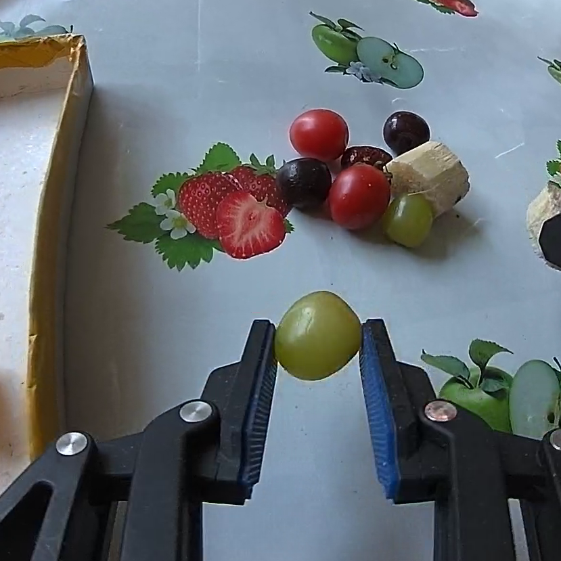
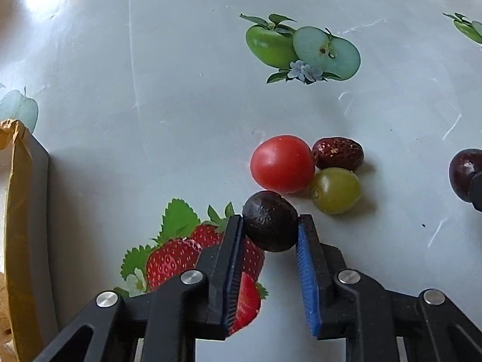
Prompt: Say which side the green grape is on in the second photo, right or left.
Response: right

